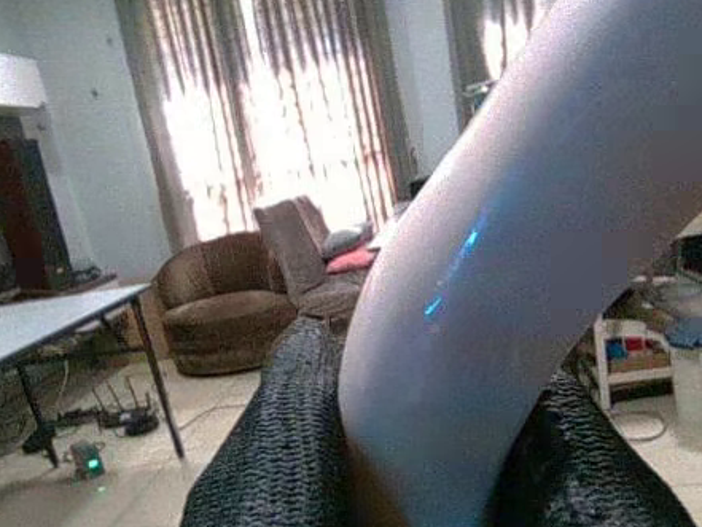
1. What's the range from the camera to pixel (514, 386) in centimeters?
About 6.4 centimetres.
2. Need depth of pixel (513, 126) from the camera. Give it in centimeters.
About 6.4 centimetres.
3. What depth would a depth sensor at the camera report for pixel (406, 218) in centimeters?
About 7.4 centimetres.
